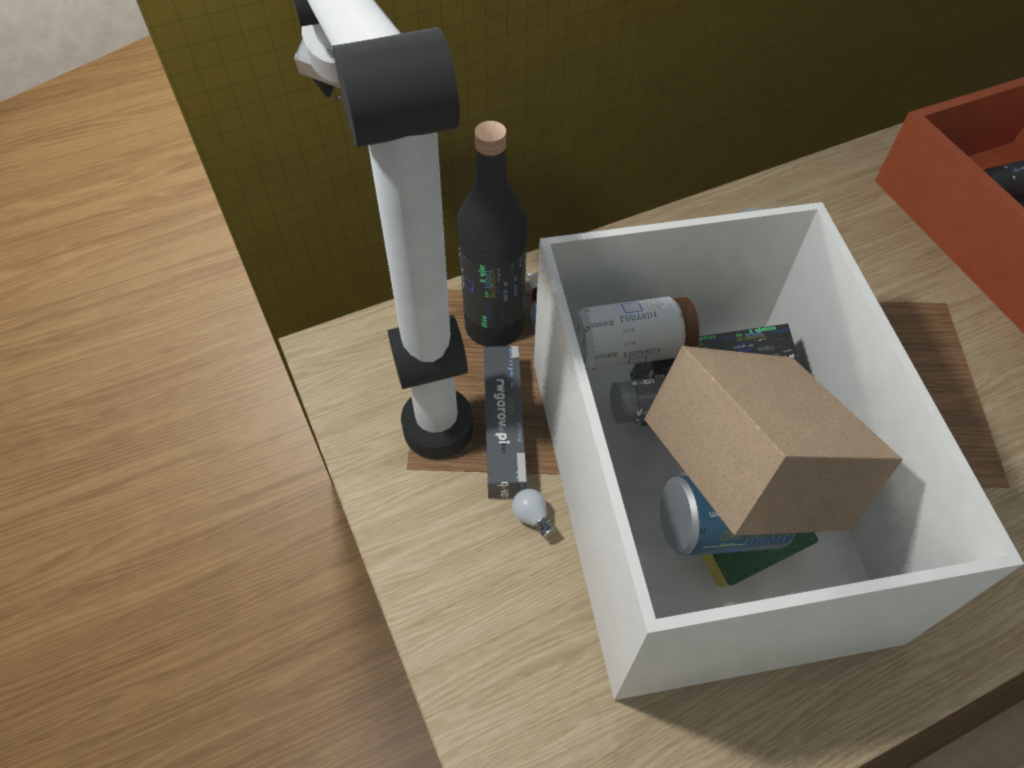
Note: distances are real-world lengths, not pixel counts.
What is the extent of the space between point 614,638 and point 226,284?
1.75m

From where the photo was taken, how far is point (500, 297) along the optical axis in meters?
0.92

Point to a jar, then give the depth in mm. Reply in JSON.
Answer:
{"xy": [636, 331], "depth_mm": 793}

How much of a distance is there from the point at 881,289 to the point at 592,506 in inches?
22.79

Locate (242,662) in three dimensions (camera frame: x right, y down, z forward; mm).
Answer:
(-542, 560, 1609)

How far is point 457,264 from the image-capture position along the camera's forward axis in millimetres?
1419

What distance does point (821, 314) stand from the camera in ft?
2.80

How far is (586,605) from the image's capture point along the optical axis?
82.2 centimetres

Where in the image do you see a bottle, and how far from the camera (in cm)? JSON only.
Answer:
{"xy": [492, 246], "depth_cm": 84.9}

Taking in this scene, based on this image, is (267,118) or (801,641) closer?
(801,641)

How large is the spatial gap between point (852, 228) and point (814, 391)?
1.588 ft

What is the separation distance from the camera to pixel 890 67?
1522 mm

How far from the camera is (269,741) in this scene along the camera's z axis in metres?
1.53

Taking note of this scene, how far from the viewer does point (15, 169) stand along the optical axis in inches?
94.60

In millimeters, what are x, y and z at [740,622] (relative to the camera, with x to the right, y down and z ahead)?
(174, 182, 609)

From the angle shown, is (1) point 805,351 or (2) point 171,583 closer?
(1) point 805,351

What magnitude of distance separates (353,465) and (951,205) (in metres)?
0.84

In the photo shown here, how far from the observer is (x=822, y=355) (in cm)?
86.3

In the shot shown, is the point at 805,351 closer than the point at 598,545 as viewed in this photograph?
No
